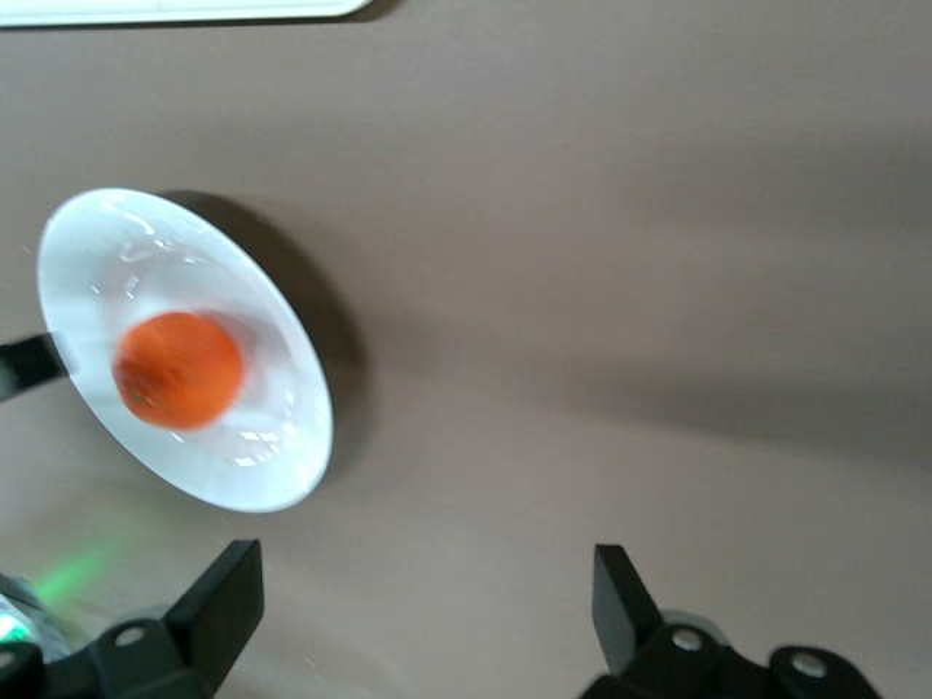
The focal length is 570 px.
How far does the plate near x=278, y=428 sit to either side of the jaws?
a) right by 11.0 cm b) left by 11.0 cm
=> b) left by 11.0 cm
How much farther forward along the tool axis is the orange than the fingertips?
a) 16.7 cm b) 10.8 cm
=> a) 16.7 cm
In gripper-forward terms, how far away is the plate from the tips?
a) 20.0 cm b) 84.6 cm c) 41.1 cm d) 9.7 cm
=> a) 20.0 cm
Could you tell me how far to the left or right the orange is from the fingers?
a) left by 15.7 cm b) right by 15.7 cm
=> a) left by 15.7 cm
